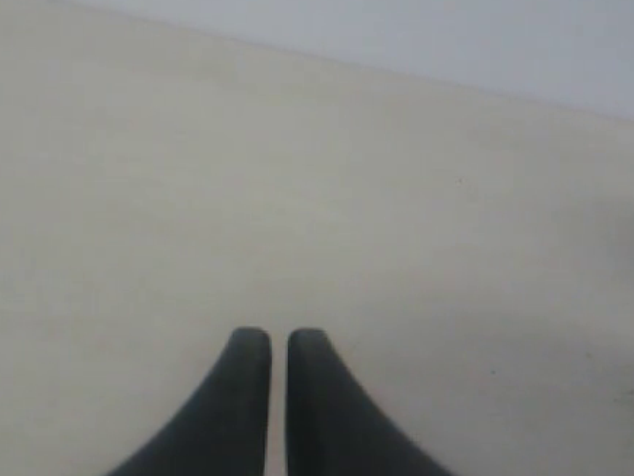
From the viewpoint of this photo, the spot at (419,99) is 65.0 cm away.
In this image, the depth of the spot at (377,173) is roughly 53.5 cm.
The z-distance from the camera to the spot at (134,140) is 50.2 cm.
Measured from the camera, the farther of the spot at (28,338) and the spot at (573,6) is the spot at (573,6).
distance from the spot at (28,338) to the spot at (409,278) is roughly 22.1 cm
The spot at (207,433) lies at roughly 8.1 cm from the camera.
